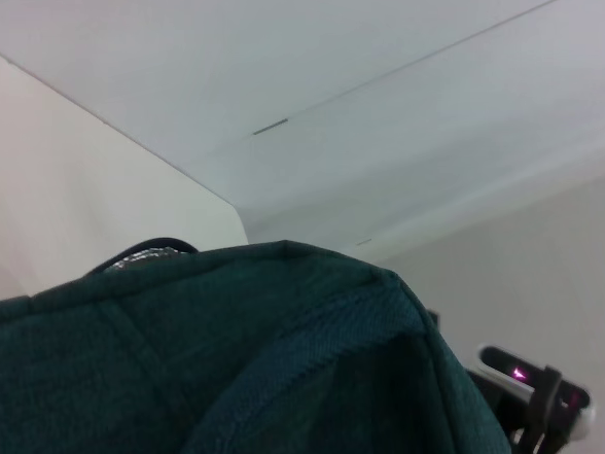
Question: What distance separates the spot at [403, 112] from the camera?
Answer: Somewhere near 0.77 meters.

Question: How much distance separates the camera from the spot at [495, 298]?
Answer: Maybe 1.54 meters.

Question: From the camera's point of view, is the spot at [546, 310] or the spot at [73, 141] farther away?
Answer: The spot at [546, 310] is further away.

Question: what is distance of the spot at [501, 3] to the camera
Answer: Depth: 0.59 meters.

Question: I'd like the distance from the camera to the spot at [582, 216].
Answer: Close to 1.50 meters.

Question: The spot at [434, 233] — depth?
Answer: Depth: 1.51 meters.

